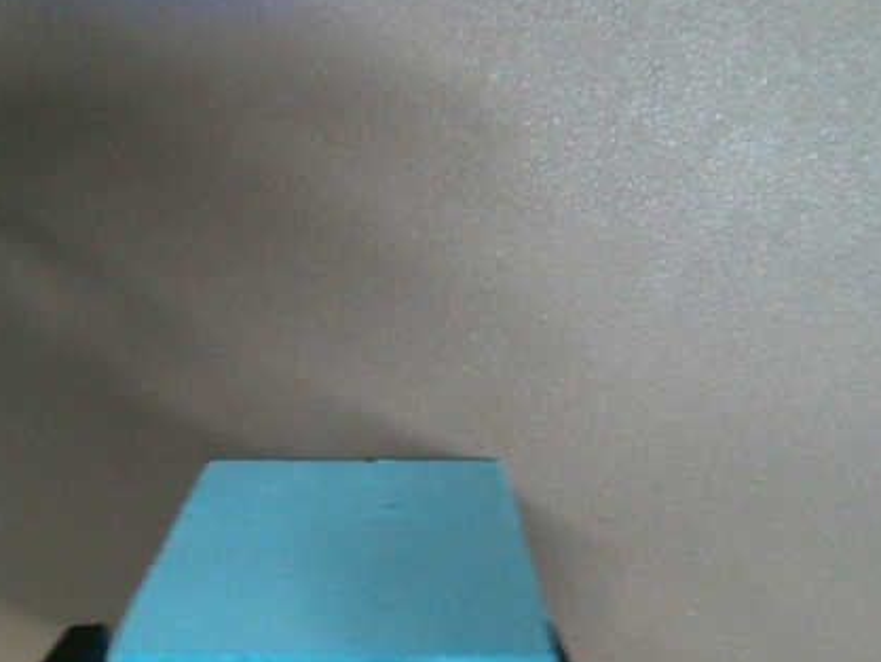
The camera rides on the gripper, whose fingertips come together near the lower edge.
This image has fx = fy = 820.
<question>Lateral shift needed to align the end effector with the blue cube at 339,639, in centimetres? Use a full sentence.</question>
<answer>Seen from the wrist camera, the blue cube at 339,639 is offset from the fingertips by 0.7 centimetres right.</answer>
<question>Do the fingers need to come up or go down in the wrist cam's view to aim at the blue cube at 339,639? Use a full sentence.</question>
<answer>In image space, the end effector points at the blue cube at 339,639 after moving up.</answer>
